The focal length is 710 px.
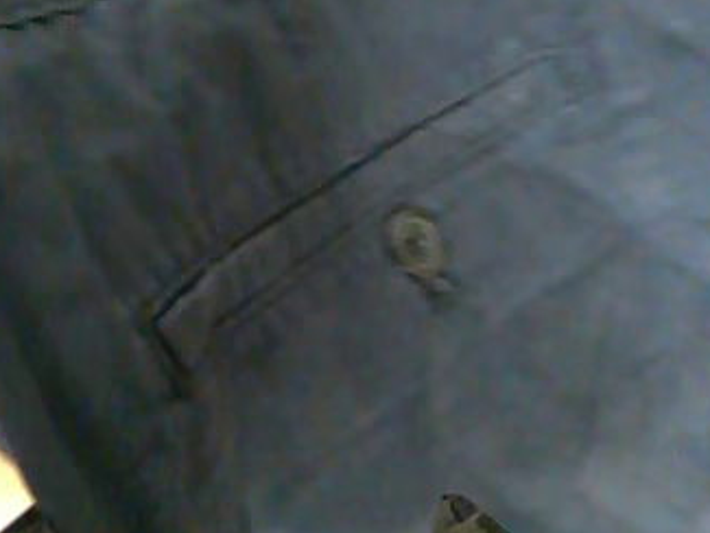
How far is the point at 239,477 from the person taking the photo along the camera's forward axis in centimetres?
19.2

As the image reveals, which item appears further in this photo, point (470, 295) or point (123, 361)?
point (470, 295)

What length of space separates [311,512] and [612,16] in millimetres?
181

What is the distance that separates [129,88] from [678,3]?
178 mm

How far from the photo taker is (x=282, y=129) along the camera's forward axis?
20.3 cm

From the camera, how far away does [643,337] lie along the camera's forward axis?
238mm

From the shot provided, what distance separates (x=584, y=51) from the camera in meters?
0.24

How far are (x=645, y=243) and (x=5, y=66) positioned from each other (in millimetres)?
199

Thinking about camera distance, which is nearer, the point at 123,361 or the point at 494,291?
the point at 123,361

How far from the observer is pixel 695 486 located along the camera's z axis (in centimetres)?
23.9

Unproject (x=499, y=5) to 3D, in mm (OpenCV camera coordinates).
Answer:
(43, -80, 230)

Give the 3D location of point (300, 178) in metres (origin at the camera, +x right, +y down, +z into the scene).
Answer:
(-0.016, -0.025, 0.204)

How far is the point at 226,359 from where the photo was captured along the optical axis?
19.4 cm

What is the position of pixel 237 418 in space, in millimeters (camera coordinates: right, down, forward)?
(-33, 42, 193)

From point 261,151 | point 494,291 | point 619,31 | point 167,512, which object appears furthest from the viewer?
point 619,31

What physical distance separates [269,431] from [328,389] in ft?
0.07

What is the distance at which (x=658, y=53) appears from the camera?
0.812 feet

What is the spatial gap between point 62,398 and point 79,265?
35 mm

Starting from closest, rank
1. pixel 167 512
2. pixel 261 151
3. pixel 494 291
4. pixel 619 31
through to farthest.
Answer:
pixel 167 512, pixel 261 151, pixel 494 291, pixel 619 31

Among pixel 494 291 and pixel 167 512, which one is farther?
pixel 494 291

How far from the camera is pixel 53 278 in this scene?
0.17 m

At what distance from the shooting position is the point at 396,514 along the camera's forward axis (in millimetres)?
204

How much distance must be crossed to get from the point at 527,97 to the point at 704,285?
85 mm
